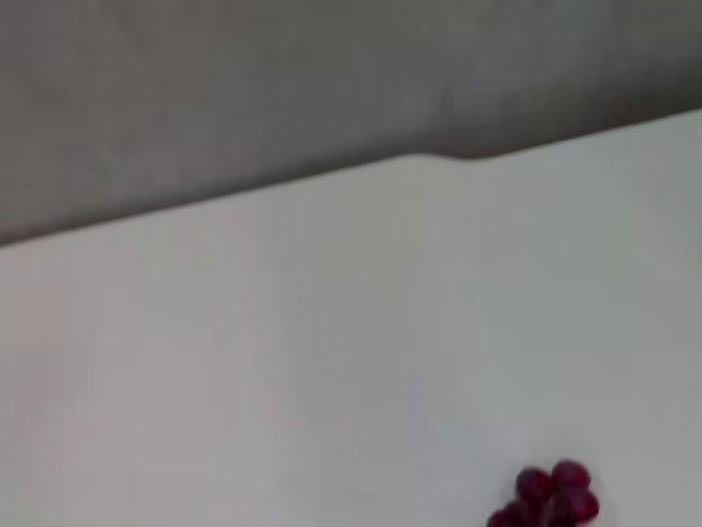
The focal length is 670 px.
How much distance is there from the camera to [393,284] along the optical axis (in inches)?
16.98

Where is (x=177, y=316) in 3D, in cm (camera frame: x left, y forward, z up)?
(11.3, 45.6, -3.4)

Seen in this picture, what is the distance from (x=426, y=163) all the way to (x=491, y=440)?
0.224 metres

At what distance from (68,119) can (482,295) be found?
12.00 inches

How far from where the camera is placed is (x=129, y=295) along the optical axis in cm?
47.5

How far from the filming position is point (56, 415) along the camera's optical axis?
1.406 feet

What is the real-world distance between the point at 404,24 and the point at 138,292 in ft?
0.850

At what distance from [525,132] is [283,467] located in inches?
12.68

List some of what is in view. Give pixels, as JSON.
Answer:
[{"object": "grape", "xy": [559, 499]}]

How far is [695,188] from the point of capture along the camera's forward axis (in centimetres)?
45.1

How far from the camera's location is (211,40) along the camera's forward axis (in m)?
0.435

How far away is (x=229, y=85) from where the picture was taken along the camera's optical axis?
1.512ft

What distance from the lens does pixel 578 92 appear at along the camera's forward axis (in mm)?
508

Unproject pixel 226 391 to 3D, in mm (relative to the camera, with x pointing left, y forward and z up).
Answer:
(72, 411, -77)

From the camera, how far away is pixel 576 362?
0.377 m

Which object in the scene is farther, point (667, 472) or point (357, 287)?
point (357, 287)
